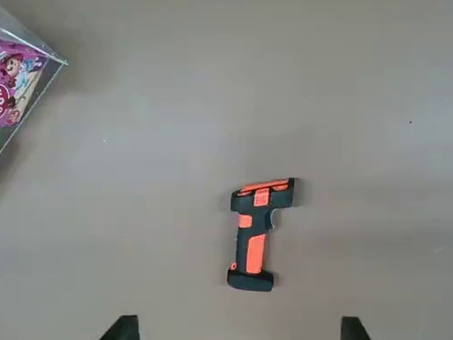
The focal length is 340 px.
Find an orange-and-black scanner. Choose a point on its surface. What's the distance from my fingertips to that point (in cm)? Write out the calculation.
Where the fingertips would meet: at (242, 321), depth ≈ 15.6 cm
Orange-and-black scanner: at (256, 232), depth ≈ 55.0 cm
Forward = object depth − fingertip depth = 55.0 − 15.6 = 39.4 cm
Right of the fingertips ≈ 0.2 cm
Down from the fingertips ≈ -1.5 cm
Distance = √(forward² + right² + down²) = √(39.4² + 0.2² + (-1.5)²) = 39.4 cm
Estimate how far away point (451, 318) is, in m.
0.597
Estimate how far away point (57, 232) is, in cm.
60.8
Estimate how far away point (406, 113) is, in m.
0.554
